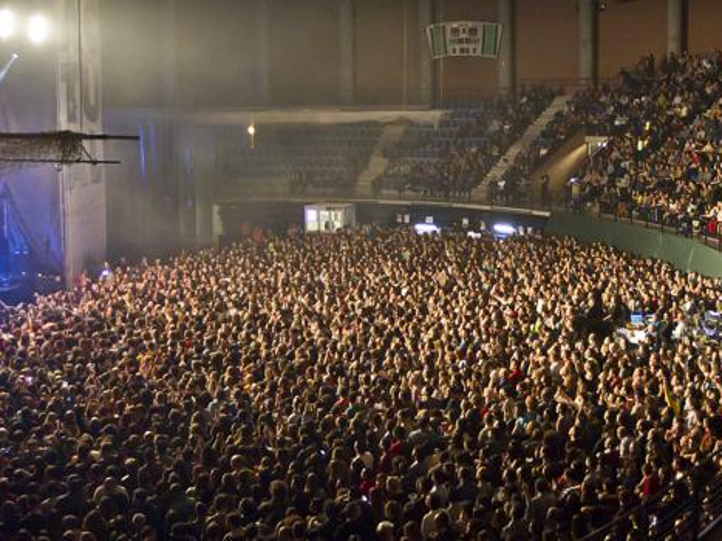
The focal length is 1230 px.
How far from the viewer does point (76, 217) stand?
33406 mm

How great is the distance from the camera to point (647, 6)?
4228 centimetres

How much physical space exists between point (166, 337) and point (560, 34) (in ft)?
95.7

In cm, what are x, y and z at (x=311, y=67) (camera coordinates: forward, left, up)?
(4893, 193, 805)

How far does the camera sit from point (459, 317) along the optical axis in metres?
19.0

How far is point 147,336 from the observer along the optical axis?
64.6 ft

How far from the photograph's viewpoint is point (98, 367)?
59.7 feet

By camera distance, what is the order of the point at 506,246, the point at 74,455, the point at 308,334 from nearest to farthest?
the point at 74,455
the point at 308,334
the point at 506,246

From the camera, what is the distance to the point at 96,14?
34.2m

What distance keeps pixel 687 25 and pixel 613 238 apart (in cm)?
1333

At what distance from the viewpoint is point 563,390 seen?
14296 mm

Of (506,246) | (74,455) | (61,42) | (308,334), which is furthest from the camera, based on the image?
(61,42)

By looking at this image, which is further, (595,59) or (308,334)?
(595,59)

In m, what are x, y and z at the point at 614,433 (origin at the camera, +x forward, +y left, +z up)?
(11.96, -2.50, -1.61)

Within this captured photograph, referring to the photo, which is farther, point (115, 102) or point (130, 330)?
point (115, 102)

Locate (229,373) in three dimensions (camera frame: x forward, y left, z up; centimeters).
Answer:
(1656, 174, -137)

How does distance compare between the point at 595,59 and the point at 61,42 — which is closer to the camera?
the point at 61,42

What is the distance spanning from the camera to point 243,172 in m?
44.8

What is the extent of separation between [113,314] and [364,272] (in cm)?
532

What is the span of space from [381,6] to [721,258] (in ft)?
90.7

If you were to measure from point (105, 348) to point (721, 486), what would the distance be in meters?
11.2

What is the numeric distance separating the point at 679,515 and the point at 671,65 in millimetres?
28333

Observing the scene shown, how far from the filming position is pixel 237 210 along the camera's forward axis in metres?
44.1
